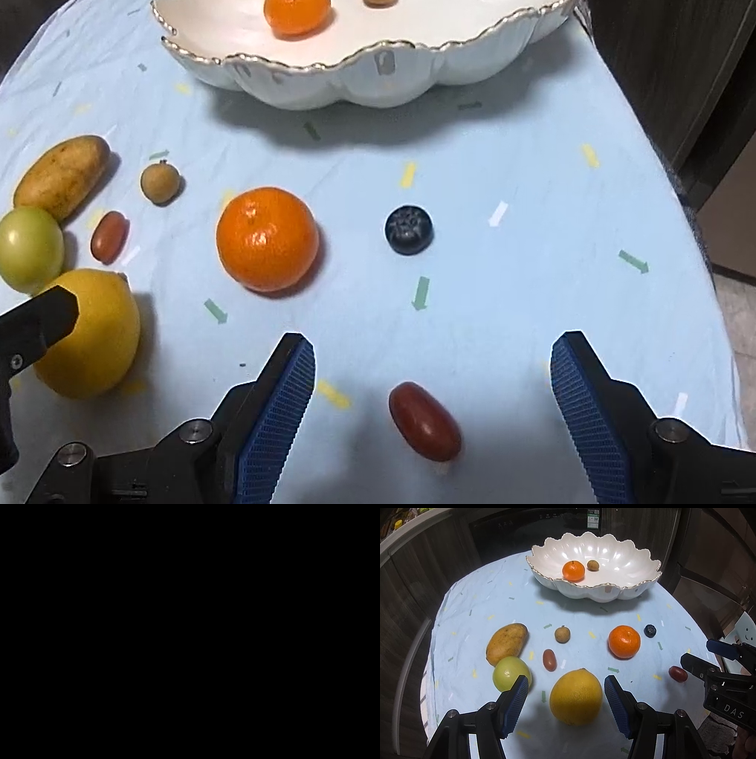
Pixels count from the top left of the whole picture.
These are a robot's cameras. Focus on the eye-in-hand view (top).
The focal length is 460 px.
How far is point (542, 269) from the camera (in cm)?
19.6
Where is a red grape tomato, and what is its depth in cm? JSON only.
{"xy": [426, 421], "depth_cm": 15.1}
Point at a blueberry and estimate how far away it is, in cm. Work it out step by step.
Position in the image: (408, 231)
Edges: (398, 208), (420, 252)
Apparent size = √((420 - 398)² + (252 - 208)²) = 49 px
Physical size ≈ 2.2 cm
Distance from the camera = focal length × physical size / apparent size = 460 × 2.2 / 49 = 20.7 cm
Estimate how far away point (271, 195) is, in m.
0.185
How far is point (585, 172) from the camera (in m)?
0.224
